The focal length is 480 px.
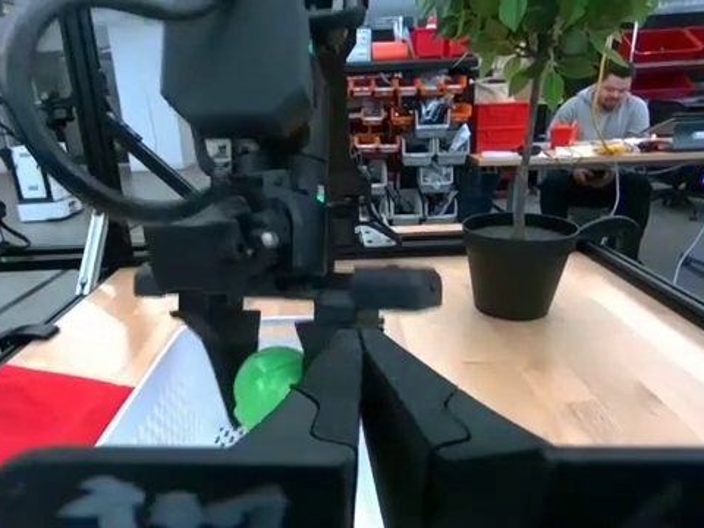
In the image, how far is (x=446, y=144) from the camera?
2.141 meters

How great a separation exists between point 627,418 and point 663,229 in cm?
356.8

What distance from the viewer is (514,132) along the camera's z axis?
7.104 ft

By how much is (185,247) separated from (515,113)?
2.194 metres

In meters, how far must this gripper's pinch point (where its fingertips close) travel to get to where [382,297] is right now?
0.133

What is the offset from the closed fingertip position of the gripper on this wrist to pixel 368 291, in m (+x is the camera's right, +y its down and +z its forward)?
(0.007, -0.005, 0.134)

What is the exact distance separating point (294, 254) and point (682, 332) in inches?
18.07

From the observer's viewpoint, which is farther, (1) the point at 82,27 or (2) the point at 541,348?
(1) the point at 82,27

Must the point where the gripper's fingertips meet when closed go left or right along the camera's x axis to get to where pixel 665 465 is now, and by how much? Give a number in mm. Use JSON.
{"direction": "right", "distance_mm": 22}

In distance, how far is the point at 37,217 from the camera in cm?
353.1

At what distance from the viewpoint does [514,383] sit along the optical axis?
0.422m

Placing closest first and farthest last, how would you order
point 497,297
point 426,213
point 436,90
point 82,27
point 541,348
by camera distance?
point 541,348 → point 497,297 → point 82,27 → point 436,90 → point 426,213

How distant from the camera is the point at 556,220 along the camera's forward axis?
563mm

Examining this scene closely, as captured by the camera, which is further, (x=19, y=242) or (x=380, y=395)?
(x=19, y=242)

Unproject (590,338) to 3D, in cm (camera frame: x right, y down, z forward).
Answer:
(23.7, 7.4, 49.5)

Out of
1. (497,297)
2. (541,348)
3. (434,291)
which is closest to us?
(434,291)

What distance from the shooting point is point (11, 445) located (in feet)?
1.043

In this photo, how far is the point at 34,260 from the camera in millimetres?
718

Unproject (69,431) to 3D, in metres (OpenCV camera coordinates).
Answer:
(-0.209, 0.125, 0.331)

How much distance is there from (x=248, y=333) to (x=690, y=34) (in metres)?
4.292

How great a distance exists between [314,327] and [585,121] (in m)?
2.476

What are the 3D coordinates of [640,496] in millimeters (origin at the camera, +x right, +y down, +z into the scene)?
(21, 17, 37)

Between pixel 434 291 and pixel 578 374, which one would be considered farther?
pixel 578 374

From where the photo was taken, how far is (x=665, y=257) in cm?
291.5

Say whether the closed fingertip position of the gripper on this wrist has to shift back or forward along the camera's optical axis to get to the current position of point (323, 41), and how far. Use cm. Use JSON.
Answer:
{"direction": "forward", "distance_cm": 13.7}

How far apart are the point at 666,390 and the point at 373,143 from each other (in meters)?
1.930

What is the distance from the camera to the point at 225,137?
0.189m
